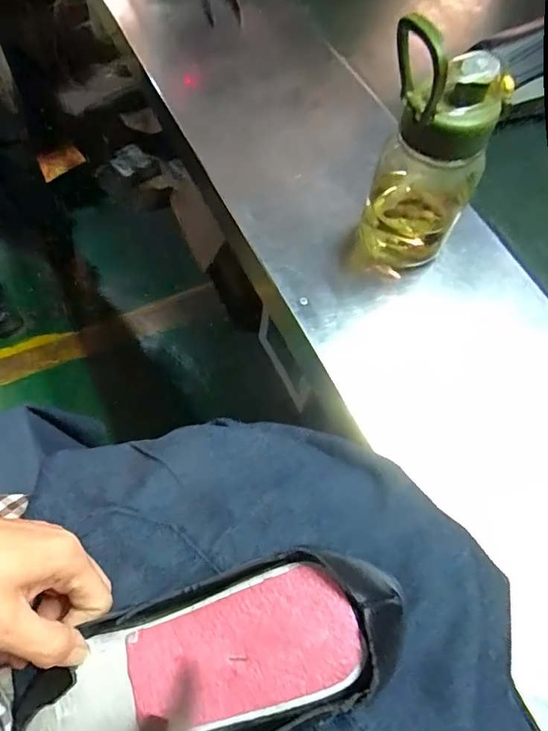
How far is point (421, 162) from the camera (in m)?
0.383
